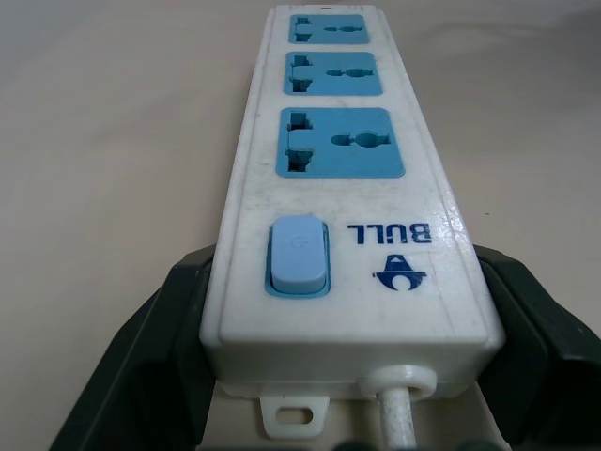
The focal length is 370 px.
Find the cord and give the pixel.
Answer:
[400, 419]

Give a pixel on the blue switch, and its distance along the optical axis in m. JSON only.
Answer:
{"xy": [298, 256], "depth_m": 0.072}

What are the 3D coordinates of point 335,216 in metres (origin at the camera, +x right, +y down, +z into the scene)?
(0.008, -0.002, 0.083)

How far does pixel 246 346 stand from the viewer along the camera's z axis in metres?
0.065

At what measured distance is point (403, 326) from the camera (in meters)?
0.065

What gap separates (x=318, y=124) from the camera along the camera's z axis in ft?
0.355

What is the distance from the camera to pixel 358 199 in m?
0.086

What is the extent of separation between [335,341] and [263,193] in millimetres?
40

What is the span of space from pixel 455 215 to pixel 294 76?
7.8 centimetres

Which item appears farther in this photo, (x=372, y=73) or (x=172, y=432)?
(x=372, y=73)

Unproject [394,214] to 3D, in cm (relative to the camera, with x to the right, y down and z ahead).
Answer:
(2.1, -0.3, 8.3)

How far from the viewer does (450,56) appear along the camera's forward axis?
203 mm

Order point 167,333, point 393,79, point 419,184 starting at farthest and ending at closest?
point 393,79, point 419,184, point 167,333

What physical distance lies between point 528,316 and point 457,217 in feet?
0.087

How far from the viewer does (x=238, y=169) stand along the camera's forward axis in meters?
0.097

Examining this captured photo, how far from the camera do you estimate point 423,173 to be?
9.3 cm

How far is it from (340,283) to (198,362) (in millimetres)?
30

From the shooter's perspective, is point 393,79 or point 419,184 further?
point 393,79

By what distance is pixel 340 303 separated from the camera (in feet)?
0.225
